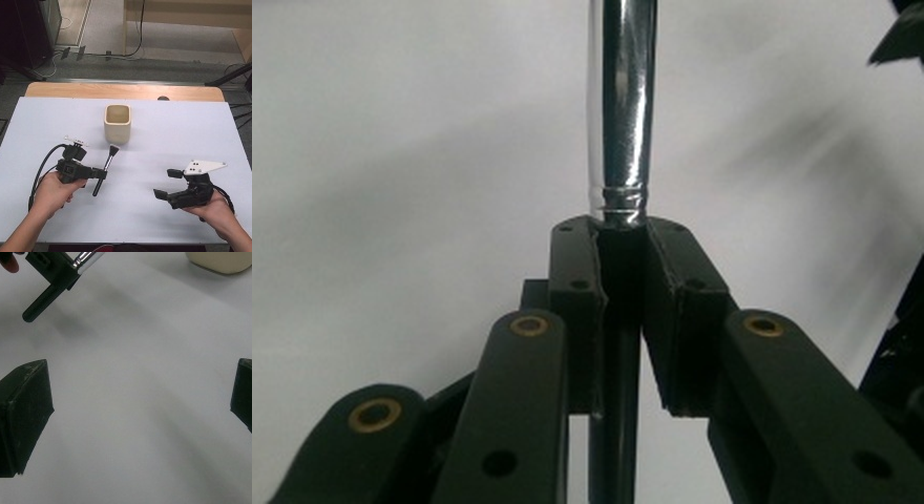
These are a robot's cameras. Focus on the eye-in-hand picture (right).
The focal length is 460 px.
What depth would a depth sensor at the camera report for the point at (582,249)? 3.3 inches.
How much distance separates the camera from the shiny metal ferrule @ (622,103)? 3.3 inches.
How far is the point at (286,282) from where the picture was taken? 4.7 inches.
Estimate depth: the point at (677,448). 7.2 inches.
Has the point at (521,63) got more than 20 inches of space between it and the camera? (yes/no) No.
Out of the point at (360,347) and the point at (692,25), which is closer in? The point at (360,347).
